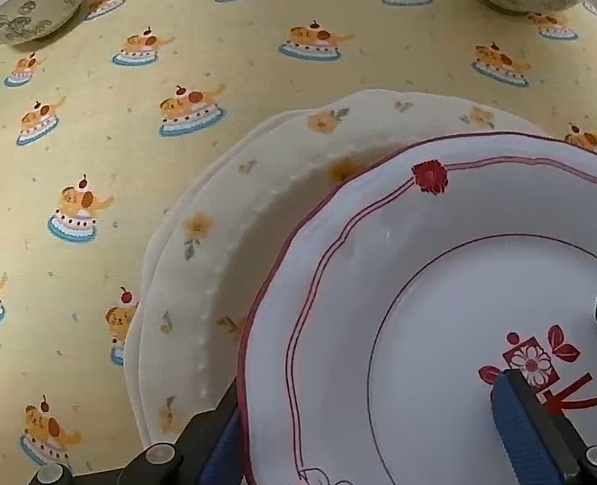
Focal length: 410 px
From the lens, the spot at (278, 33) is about 23.1 centimetres away.
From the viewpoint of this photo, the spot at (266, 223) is 14.3 centimetres away.
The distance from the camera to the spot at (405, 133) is 15.0 centimetres.
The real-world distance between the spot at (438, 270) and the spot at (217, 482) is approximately 9.4 centimetres.
